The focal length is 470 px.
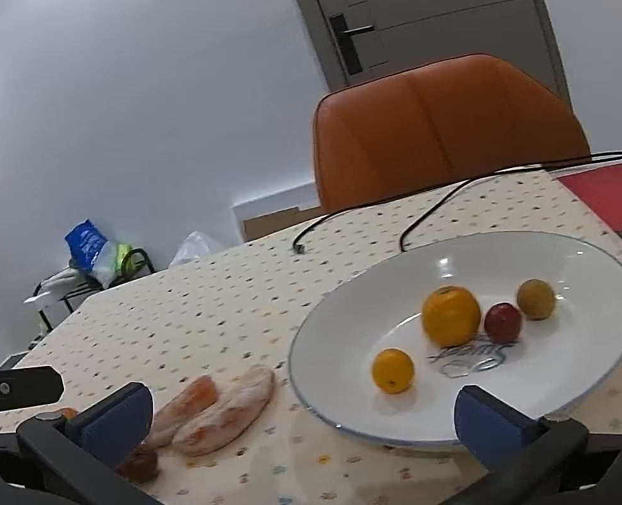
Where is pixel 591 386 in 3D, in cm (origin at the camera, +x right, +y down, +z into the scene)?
(11.8, 5.4, 16.8)

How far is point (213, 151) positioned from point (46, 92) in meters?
0.88

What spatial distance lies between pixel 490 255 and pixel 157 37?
5.929ft

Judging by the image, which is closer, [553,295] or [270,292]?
[553,295]

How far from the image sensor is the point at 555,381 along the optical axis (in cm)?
22.2

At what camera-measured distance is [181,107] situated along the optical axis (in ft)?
5.97

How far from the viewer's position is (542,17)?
1475mm

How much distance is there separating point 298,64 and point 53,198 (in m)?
1.33

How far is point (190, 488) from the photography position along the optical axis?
246mm

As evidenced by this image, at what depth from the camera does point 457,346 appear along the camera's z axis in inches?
11.23

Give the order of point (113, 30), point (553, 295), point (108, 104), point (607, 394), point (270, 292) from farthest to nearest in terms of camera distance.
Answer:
1. point (108, 104)
2. point (113, 30)
3. point (270, 292)
4. point (553, 295)
5. point (607, 394)

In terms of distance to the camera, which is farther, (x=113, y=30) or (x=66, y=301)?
(x=66, y=301)

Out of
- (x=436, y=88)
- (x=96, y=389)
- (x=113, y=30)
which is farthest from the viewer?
(x=113, y=30)

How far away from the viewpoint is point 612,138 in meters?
1.32

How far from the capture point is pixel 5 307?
93.42 inches

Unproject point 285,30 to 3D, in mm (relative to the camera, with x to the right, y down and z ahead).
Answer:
(-91, -844, 1656)

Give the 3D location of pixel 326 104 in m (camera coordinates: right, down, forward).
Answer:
(0.025, -0.234, 0.728)

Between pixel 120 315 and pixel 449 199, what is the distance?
1.426ft

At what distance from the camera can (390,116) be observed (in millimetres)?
740

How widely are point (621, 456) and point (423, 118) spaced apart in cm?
75.3

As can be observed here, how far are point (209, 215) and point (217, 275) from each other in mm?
1447

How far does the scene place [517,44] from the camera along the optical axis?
1.54 m

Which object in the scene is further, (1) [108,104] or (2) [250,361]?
(1) [108,104]
